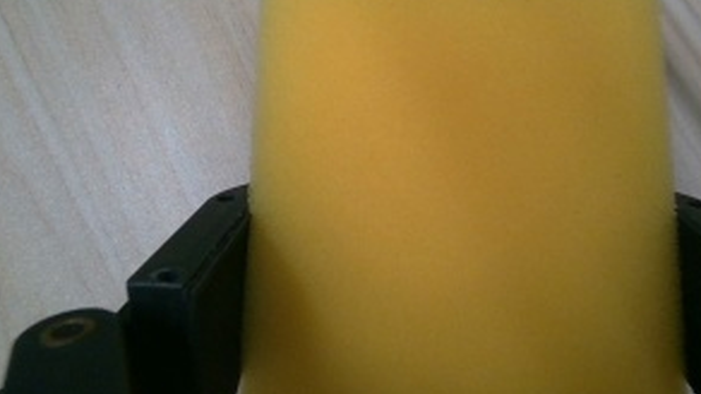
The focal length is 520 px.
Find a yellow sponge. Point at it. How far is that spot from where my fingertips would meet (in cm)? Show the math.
Where the fingertips would meet: pixel (441, 205), depth ≈ 11.2 cm
Yellow sponge: pixel (462, 330), depth ≈ 7.7 cm
Ahead = object depth - fingertip depth = 7.7 - 11.2 = -3.5 cm
Right of the fingertips ≈ 0.0 cm
Down from the fingertips ≈ 1.6 cm
Total distance = √(ahead² + right² + down²) = √((-3.5)² + 0.0² + 1.6²) = 3.8 cm
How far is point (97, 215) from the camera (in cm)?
11.7
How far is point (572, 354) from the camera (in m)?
0.077
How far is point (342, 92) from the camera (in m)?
0.081
